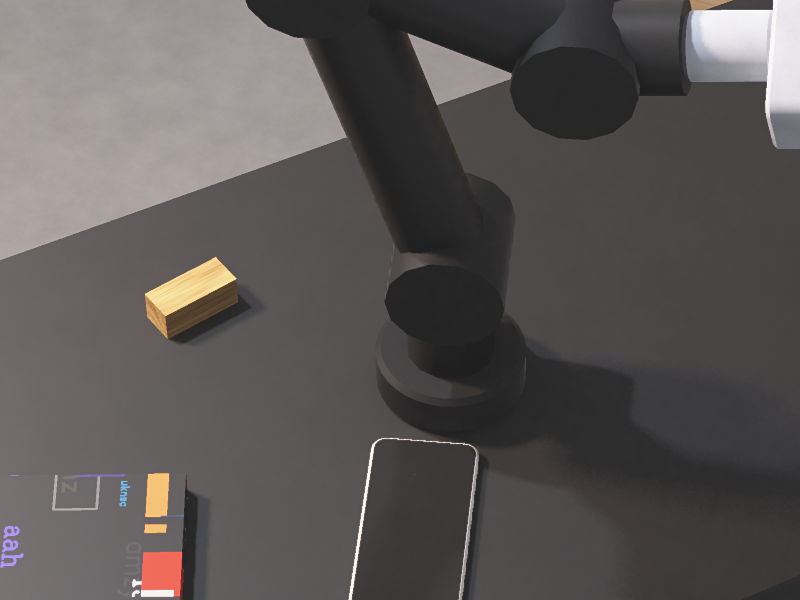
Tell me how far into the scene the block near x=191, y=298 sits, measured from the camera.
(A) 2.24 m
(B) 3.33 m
A

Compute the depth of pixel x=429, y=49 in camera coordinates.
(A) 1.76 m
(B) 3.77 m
B

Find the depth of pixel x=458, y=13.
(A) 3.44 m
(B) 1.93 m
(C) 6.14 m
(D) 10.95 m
B

